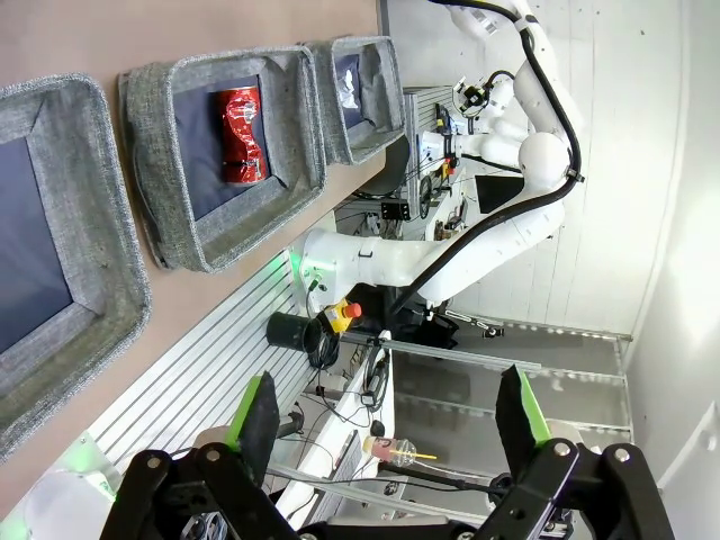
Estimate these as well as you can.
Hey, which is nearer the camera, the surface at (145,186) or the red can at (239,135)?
the surface at (145,186)

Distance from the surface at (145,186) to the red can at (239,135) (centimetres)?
14.5 cm

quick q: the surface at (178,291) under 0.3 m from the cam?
no

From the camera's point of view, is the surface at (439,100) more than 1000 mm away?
yes

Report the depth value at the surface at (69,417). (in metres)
0.314 m

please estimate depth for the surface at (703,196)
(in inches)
87.8 in

